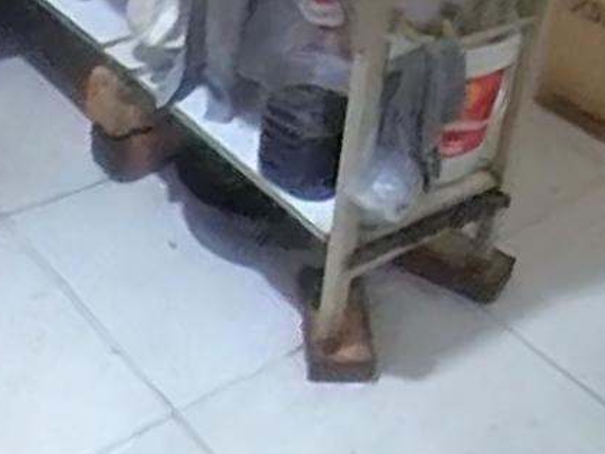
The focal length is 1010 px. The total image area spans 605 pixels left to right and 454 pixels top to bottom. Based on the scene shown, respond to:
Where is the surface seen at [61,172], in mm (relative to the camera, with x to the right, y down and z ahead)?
(-518, -117, 2141)

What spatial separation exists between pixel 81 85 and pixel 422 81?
0.931m

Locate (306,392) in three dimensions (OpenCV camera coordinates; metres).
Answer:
(0.005, 0.276, 1.728)

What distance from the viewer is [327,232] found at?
5.297 feet

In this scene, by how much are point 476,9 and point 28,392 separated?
1001 mm

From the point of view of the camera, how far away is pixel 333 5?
1455 millimetres

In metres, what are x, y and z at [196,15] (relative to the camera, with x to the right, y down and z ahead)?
(-0.188, -0.376, 1.766)

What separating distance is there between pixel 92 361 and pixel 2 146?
2.522ft

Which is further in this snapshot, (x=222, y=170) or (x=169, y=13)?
(x=222, y=170)

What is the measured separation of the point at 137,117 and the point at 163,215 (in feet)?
0.666

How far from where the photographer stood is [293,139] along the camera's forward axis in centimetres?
164.7

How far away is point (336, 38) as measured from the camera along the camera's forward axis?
1.499m

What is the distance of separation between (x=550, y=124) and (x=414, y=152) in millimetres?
1226

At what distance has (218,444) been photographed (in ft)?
5.355

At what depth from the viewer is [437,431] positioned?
5.670 feet

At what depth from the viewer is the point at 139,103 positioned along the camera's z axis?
1.981 metres

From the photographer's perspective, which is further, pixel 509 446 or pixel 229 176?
pixel 229 176

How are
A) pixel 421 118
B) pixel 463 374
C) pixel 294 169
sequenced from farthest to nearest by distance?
pixel 463 374 → pixel 294 169 → pixel 421 118

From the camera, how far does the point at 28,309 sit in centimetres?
178.0

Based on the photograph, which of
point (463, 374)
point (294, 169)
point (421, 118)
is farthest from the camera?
point (463, 374)

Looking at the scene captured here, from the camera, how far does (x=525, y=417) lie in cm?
175.3

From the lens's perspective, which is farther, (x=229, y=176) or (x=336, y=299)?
(x=229, y=176)

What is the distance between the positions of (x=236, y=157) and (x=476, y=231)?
0.526 m
